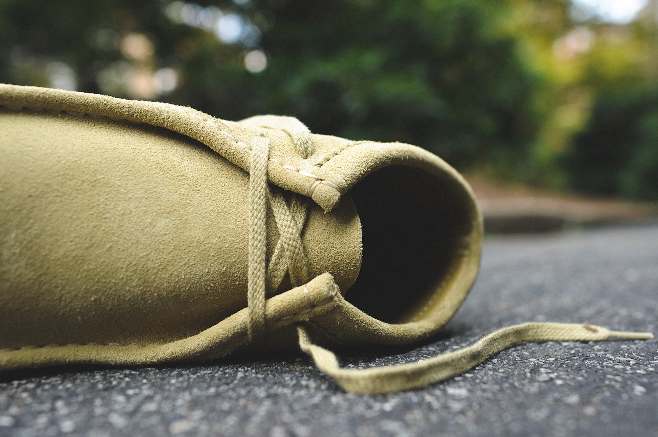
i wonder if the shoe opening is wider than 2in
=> Yes
